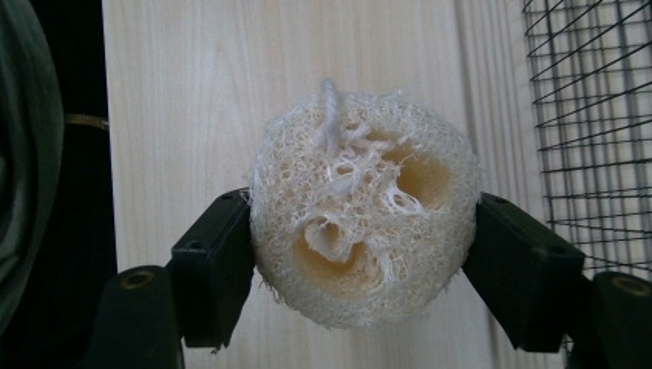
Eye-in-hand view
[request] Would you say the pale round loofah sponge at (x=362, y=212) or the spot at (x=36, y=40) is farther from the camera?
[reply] the spot at (x=36, y=40)
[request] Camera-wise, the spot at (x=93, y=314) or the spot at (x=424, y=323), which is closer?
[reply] the spot at (x=424, y=323)
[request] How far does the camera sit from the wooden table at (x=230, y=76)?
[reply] 19.5 cm
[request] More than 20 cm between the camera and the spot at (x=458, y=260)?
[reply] no
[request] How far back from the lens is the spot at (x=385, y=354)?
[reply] 18.5 cm
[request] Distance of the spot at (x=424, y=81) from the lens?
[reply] 19.1 cm
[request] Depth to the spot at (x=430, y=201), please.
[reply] 7.4 cm
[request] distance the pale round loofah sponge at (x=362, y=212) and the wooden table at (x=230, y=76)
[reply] 15.5 cm
